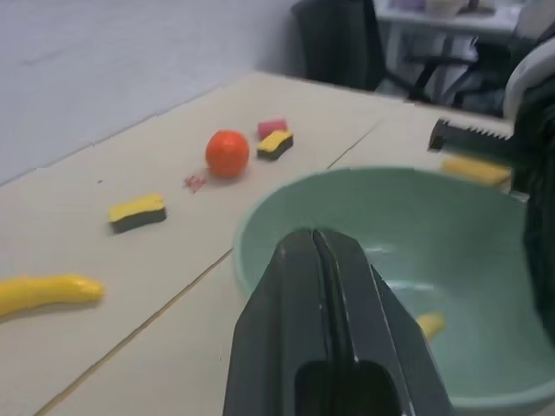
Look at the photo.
<question>As seen in the photo, which lies farther from the camera: the spot at 312,268 or the spot at 114,214?</question>
<answer>the spot at 114,214</answer>
<question>Which is further into the scene, the spot at 142,233 or the spot at 63,301?</question>
<answer>the spot at 142,233</answer>
<question>Let me check the distance from the spot at 355,139 to the spot at 142,233. In centimetres, please.</question>
<answer>38.1 centimeters</answer>
<question>Camera-wise, the spot at 355,139 or the spot at 124,335, which is closer?</question>
<answer>the spot at 124,335</answer>
<question>Looking at this photo, what's the depth of the spot at 441,127? In centimetres, please.</question>
<answer>20.1 centimeters</answer>
